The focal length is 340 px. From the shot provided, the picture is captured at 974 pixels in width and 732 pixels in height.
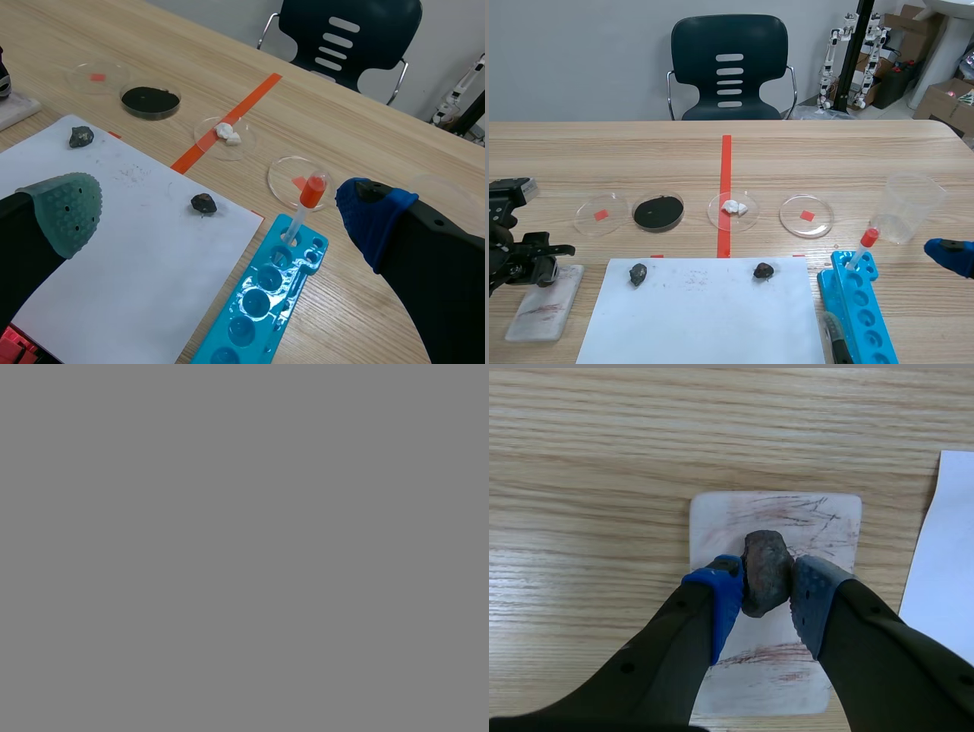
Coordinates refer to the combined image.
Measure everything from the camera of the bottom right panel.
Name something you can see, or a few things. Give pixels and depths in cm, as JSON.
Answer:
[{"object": "mineral", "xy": [766, 572], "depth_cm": 13.3}, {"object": "streak plate", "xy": [717, 524], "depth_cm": 12.2}]

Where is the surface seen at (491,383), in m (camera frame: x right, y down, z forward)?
(-0.075, -0.052, 0.108)

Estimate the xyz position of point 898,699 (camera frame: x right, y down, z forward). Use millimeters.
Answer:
(40, 36, 79)

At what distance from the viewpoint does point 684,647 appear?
9.1cm

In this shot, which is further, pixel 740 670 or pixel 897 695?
pixel 740 670

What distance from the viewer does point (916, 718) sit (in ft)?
0.239

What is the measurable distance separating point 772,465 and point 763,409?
0.73 inches

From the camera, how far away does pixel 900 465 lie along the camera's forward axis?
12.5 centimetres

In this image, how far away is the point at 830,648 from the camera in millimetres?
113

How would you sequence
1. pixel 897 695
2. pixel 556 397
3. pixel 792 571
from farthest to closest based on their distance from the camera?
pixel 792 571, pixel 556 397, pixel 897 695

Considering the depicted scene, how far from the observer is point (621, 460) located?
0.118 m

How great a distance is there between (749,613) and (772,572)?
0.066 feet

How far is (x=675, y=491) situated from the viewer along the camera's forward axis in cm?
12.3

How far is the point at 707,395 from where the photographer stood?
113mm

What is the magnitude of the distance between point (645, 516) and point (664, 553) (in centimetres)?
1.5

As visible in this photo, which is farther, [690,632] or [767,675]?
[767,675]

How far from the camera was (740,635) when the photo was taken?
0.132 m

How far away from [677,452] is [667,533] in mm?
29
